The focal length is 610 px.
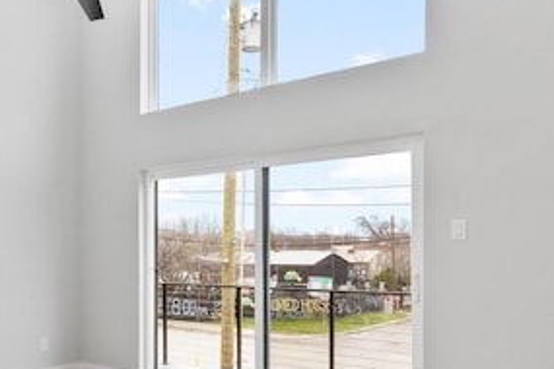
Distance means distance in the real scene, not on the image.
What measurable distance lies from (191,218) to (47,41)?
2.03 m

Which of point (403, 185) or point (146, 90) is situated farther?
point (146, 90)

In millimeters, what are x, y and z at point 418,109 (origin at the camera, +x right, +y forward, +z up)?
(827, 4105, 446)

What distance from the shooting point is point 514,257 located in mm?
3772

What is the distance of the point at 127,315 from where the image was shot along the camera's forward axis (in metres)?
5.16

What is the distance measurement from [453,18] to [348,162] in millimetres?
1055

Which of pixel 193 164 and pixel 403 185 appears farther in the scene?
pixel 193 164

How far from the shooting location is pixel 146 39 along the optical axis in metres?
5.39

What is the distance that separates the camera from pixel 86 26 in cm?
556

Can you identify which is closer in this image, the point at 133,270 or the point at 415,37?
the point at 415,37

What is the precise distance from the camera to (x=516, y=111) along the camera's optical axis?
12.6 feet

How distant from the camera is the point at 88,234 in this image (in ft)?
17.8

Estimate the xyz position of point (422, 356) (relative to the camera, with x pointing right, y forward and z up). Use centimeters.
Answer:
(86, 398, -107)

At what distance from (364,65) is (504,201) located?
1239 mm

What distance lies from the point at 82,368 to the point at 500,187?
3.74 m

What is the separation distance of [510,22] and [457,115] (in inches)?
21.9

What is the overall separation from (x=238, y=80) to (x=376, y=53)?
43.9 inches

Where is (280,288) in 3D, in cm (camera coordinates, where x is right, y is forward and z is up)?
(1, 462, -78)

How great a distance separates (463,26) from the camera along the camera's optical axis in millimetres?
4013

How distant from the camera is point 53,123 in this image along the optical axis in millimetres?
5260

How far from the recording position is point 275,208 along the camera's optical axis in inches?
184
